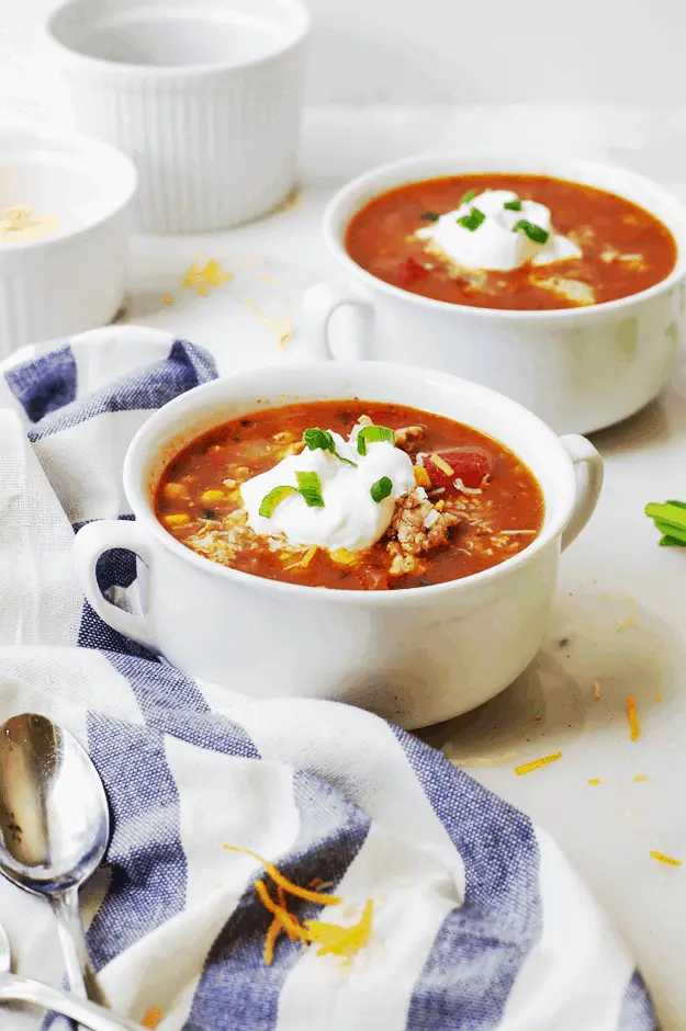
**The length of the diced tomato chunk @ <460, 467> is what? I need it in centimetres. A rough figure will do.**
2 centimeters

**I need the length of the white bowl rim @ <340, 596>. I need it in centimetres. A rough figure will do.**
13 centimeters

**Roughly how long would you say the sour cream dollop @ <337, 495> is? I need it in centimetres. A rough figure will do.**
5 centimeters

**How far away does the white bowl rim @ <340, 596> sit from the point where this was shot? I need it in centimetres. A rough figure will do.**
58 centimeters

